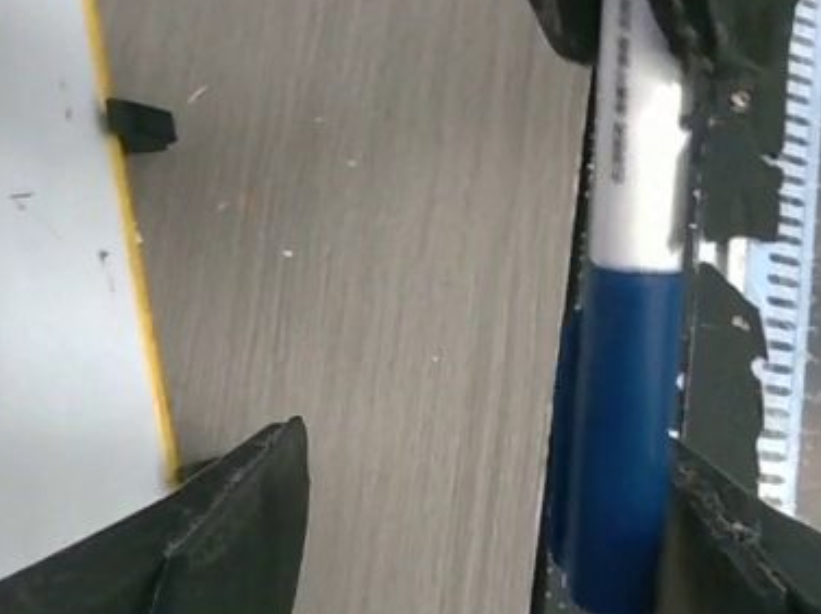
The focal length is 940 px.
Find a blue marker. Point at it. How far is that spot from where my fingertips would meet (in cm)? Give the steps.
Where the fingertips would meet: at (467, 446), depth ≈ 14.9 cm
Blue marker: at (628, 347), depth ≈ 10.3 cm
Ahead = object depth - fingertip depth = 10.3 - 14.9 = -4.6 cm
Right of the fingertips ≈ 1.8 cm
Down from the fingertips ≈ -1.6 cm
Total distance = √(ahead² + right² + down²) = √((-4.6)² + 1.8² + (-1.6)²) = 5.2 cm
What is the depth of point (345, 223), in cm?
41.1
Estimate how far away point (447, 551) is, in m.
0.410
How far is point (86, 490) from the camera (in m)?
0.314
